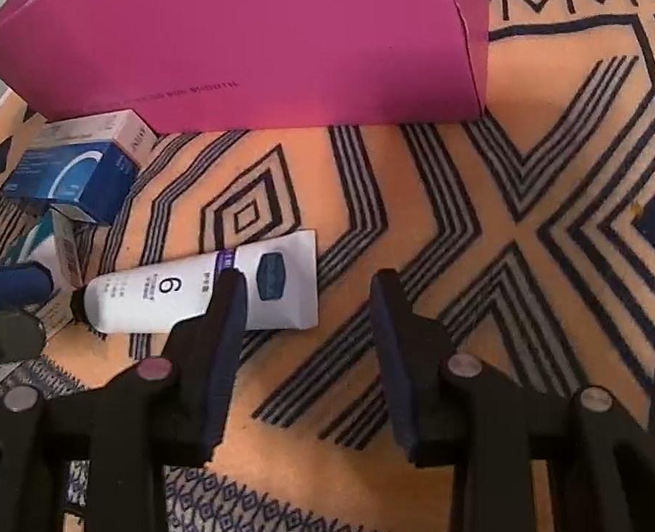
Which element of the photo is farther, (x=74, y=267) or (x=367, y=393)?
(x=74, y=267)

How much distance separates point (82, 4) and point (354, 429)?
18.4cm

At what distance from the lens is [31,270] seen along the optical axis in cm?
15.7

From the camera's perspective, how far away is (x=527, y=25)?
0.16 meters

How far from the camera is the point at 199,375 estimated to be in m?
0.08

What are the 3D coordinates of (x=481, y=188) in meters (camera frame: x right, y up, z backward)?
(0.051, 0.024, -0.141)

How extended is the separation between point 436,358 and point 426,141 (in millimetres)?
98

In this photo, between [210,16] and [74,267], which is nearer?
[210,16]

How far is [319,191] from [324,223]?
0.01 metres

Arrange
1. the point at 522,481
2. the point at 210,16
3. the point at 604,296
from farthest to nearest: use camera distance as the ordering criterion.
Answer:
the point at 210,16 → the point at 604,296 → the point at 522,481

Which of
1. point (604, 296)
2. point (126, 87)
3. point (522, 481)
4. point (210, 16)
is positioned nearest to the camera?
point (522, 481)

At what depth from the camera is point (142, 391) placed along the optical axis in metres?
0.07

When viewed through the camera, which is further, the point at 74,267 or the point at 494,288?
the point at 74,267

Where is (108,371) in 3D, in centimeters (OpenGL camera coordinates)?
(-8.8, -4.7, -16.8)

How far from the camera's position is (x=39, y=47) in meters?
0.18

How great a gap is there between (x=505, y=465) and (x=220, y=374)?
0.180 feet

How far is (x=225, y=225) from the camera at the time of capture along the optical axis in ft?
0.59

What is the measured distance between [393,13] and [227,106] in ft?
0.31

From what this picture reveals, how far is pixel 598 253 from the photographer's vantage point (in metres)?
0.12

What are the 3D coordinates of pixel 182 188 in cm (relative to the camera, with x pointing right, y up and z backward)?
(-6.8, 3.5, -20.1)

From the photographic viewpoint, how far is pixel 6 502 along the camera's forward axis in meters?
0.05

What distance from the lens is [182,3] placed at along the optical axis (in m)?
0.13
